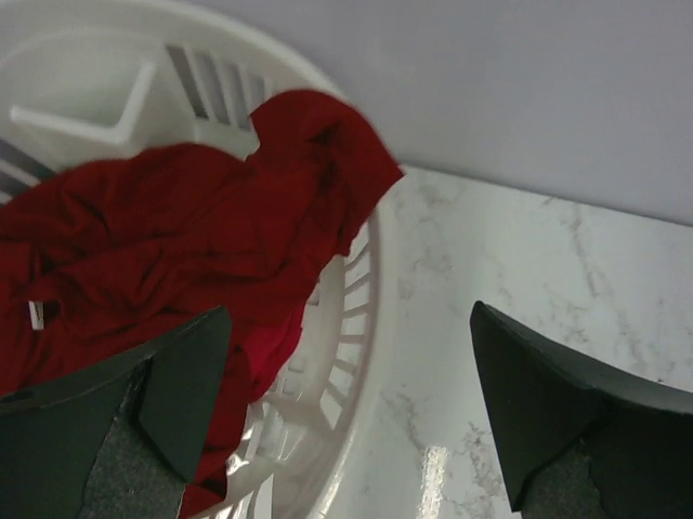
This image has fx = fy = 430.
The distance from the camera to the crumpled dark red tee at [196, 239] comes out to 37.3 centimetres.
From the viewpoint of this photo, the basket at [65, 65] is 32.5 centimetres away.
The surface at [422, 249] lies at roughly 44.2 centimetres from the camera.
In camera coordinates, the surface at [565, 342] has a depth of 43.6 centimetres.
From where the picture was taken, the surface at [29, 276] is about 33.5 centimetres away.
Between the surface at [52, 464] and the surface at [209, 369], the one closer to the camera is the surface at [52, 464].
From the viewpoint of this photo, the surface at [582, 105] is 31.9 centimetres away.
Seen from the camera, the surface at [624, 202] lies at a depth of 45.7 centimetres.
